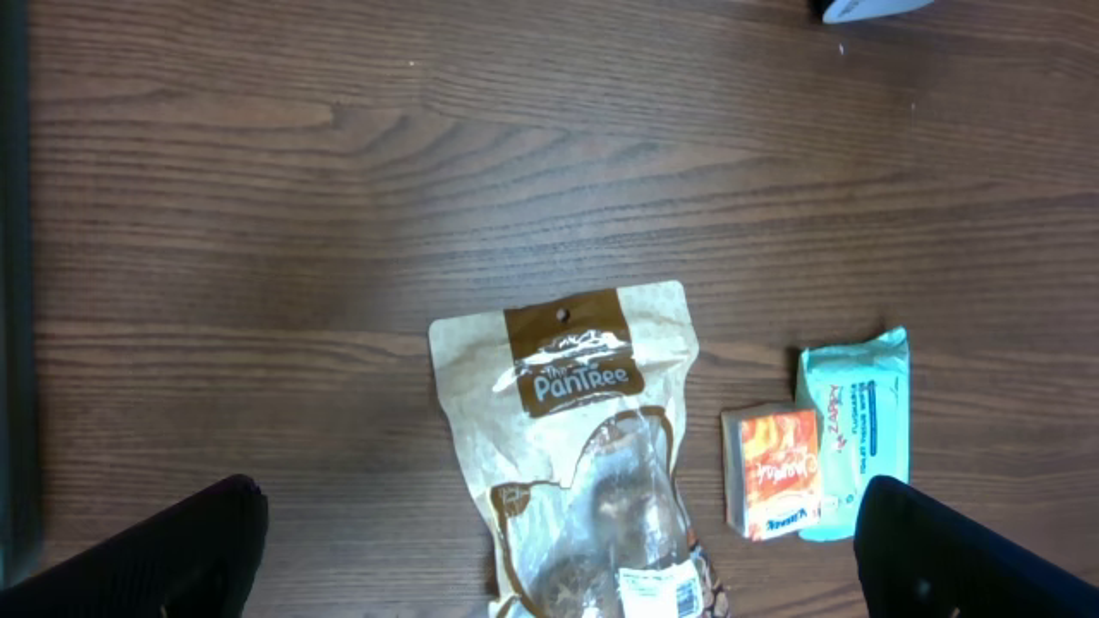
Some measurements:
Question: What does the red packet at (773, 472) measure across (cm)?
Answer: 5.6 centimetres

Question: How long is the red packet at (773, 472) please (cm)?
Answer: 7.9 centimetres

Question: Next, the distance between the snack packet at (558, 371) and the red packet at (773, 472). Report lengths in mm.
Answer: 146 millimetres

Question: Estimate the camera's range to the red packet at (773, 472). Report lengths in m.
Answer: 0.334 metres

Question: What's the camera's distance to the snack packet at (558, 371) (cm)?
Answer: 30.9 centimetres

